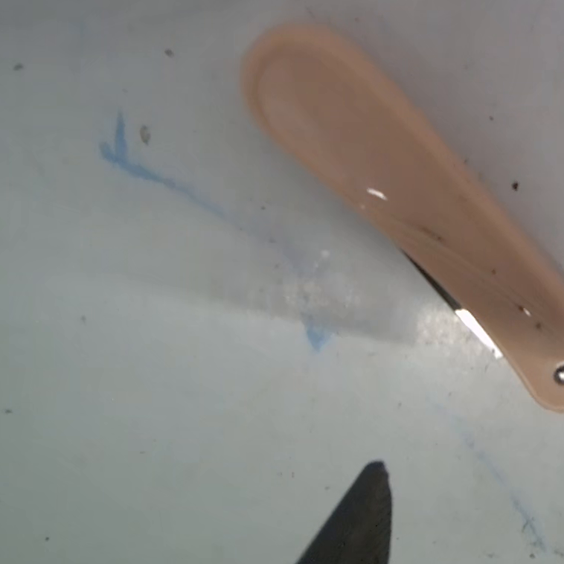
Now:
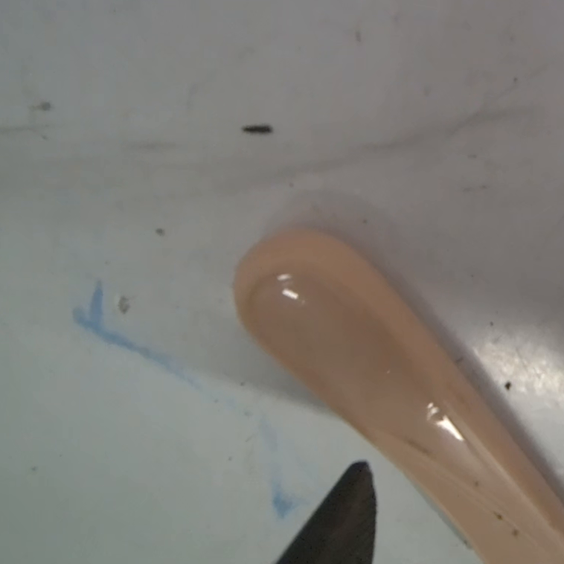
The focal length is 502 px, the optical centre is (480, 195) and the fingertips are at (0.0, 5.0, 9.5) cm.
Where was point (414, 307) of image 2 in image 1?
[415, 103]
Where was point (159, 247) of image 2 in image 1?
[170, 69]
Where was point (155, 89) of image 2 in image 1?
out of view
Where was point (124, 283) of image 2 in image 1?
[142, 111]
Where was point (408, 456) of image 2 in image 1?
[423, 245]
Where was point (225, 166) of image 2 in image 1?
out of view
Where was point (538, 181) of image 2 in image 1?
out of view
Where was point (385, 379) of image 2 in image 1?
[392, 163]
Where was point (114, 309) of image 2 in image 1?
[137, 140]
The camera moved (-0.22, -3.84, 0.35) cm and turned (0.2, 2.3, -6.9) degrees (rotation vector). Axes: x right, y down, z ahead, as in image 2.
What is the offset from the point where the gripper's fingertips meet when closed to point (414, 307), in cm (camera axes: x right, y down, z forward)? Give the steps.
Same point in image 1: (415, 103)
Lens distortion: small
Corrected for the turn = (415, 103) rotated by (-0.2, -2.3, 6.9) degrees = (406, 96)
Disparity in y = 96 - 307 = -211 px
Pixels from centre = 96 - 195 = -99 px
Depth = (focal length * move down - pixels from centre * move ahead) / disparity = (502 * (-3.84) - (-99) * 0.35) / (-211) = (-1927.68 - (-34.65)) / (-211) = -1893.03 / (-211) = 9.0 cm
Right of the camera = (x - centre x) * depth / focal length = (414 - 480) * 9.0 / 502 = -1.2 cm
Down from the camera = (y - centre y) * depth / focal length = (307 - 195) * 9.0 / 502 = 2.0 cm
Offset = (right, down, depth) - fingertips = (-1.2, 2.0, 9.0) - (0.0, 5.0, 9.5) = (-1.2, -3.0, -0.5) cm
Between the fingers? no
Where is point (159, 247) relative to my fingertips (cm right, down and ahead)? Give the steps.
Same point in image 1: (170, 69)
Lens distortion: small
Corrected for the turn = (170, 69) rotated by (-0.2, -2.3, 6.9) degrees = (160, 29)
Disparity in y = 29 - 247 = -218 px
Pixels from centre = 29 - 195 = -166 px
Depth = (focal length * move down - pixels from centre * move ahead) / disparity = (502 * (-3.84) - (-166) * 0.35) / (-218) = (-1927.68 - (-58.1)) / (-218) = -1869.58 / (-218) = 8.6 cm
Right of the camera = (x - centre x) * depth / focal length = (159 - 480) * 8.6 / 502 = -5.5 cm
Down from the camera = (y - centre y) * depth / focal length = (247 - 195) * 8.6 / 502 = 0.9 cm
Offset = (right, down, depth) - fingertips = (-5.5, 0.9, 8.6) - (0.0, 5.0, 9.5) = (-5.5, -4.1, -0.9) cm
Between the fingers? no
